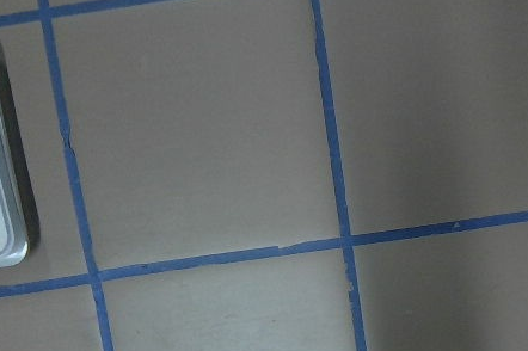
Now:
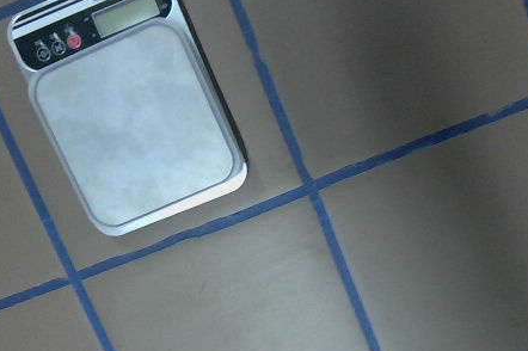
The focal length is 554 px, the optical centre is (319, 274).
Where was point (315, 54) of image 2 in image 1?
[123, 154]
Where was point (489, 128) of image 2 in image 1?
[276, 261]
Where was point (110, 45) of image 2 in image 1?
out of view
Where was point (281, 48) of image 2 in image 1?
[91, 141]
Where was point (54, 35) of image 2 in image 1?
out of view
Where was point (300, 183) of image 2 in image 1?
[85, 270]
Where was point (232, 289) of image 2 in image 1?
out of view
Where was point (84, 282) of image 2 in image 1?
out of view
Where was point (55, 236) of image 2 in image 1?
out of view
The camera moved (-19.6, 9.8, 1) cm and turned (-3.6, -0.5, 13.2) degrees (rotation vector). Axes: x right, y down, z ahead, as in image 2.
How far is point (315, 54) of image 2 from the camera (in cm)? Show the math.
Match in image 1: (123, 154)
Lens distortion: small
Corrected for the turn = (123, 154) rotated by (3.6, 0.5, -13.2) degrees = (99, 166)
Shift in x = 99 - 315 = -216 px
Pixels from centre = 99 - 319 = -220 px
Depth = (focal length * move right - pixels from centre * move ahead) / shift = (554 * (-19.6) - (-220) * 1) / (-216) = (-10858.4 - (-220)) / (-216) = -10638.4 / (-216) = 49.3 cm
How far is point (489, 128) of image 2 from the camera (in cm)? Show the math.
Match in image 1: (276, 261)
Lens distortion: small
Corrected for the turn = (276, 261) rotated by (3.6, 0.5, -13.2) degrees = (275, 236)
Shift in x = 275 - 489 = -214 px
Pixels from centre = 275 - 319 = -44 px
Depth = (focal length * move right - pixels from centre * move ahead) / shift = (554 * (-19.6) - (-44) * 1) / (-214) = (-10858.4 - (-44)) / (-214) = -10814.4 / (-214) = 50.5 cm
